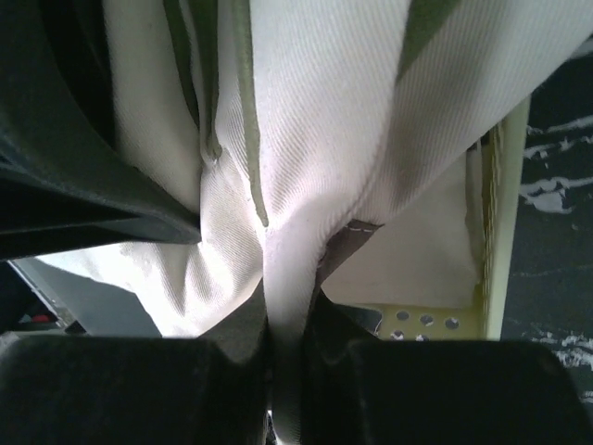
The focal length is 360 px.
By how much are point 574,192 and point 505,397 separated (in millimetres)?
222

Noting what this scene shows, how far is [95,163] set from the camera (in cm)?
8.2

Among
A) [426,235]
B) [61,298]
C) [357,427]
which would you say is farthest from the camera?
[61,298]

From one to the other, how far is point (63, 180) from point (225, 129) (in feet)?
0.173

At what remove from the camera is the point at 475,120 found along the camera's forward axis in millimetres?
79

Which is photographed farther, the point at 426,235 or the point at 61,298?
the point at 61,298

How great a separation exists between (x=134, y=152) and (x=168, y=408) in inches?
3.60

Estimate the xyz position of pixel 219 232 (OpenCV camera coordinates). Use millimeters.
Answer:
(-29, 2, 135)

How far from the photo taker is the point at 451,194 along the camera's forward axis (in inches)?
7.81

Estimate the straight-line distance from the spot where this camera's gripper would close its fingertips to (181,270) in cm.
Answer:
4.7

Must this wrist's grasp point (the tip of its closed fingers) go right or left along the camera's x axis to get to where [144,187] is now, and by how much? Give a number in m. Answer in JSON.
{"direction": "left", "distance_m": 0.041}

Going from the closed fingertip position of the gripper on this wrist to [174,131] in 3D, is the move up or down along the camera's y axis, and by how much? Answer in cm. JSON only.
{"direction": "up", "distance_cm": 5.0}

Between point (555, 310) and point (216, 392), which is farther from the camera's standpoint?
point (555, 310)

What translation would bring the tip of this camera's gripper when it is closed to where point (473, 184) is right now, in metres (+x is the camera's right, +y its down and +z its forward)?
(0.096, -0.042, 0.042)

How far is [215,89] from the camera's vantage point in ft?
0.369

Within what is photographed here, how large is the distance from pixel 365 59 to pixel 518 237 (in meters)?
0.216

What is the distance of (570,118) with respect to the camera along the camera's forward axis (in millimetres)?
184

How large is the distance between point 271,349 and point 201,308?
0.331 feet

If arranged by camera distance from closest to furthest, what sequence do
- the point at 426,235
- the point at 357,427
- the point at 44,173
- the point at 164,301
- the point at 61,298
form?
the point at 357,427 < the point at 44,173 < the point at 164,301 < the point at 426,235 < the point at 61,298

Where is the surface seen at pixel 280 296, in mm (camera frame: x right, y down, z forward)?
(-4, 17, 87)

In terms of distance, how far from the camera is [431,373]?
0.031 metres

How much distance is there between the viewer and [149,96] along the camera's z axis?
10.4 centimetres

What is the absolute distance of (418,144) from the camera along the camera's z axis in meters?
0.084

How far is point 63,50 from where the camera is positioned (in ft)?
0.255

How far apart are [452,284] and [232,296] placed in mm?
159

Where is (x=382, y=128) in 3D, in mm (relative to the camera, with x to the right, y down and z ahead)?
(15, -17, 64)

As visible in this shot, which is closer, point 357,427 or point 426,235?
point 357,427
